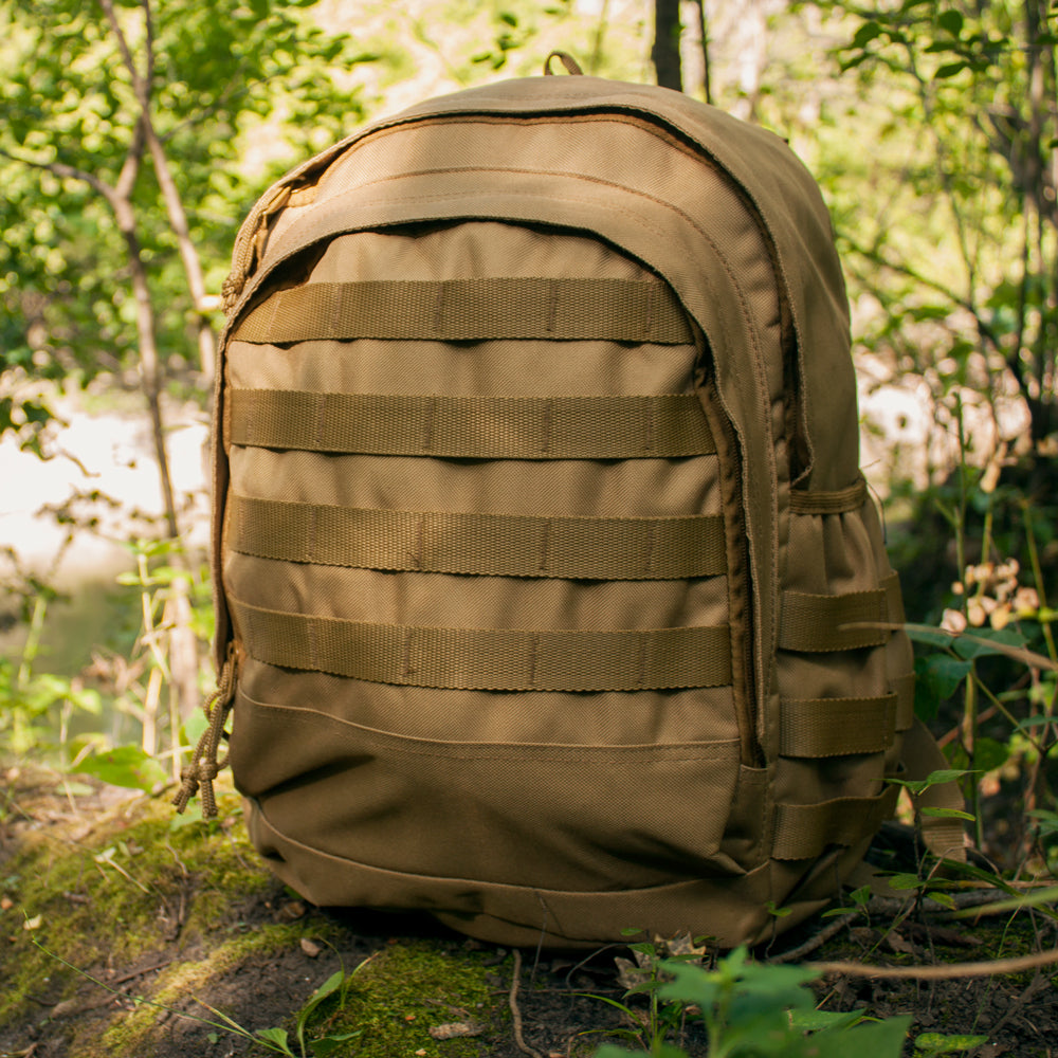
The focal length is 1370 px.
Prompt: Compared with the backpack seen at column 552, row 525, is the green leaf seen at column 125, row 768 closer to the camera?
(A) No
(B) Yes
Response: (A) No

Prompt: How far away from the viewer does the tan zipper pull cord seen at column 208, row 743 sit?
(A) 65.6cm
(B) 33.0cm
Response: (A) 65.6cm

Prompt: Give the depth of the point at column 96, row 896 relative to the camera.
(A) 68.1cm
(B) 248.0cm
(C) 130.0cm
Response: (A) 68.1cm

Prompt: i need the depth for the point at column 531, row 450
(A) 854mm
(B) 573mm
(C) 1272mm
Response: (B) 573mm

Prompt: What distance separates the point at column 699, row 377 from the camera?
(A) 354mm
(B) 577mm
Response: (B) 577mm

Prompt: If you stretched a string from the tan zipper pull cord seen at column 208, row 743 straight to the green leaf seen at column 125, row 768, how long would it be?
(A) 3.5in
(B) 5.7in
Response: (A) 3.5in

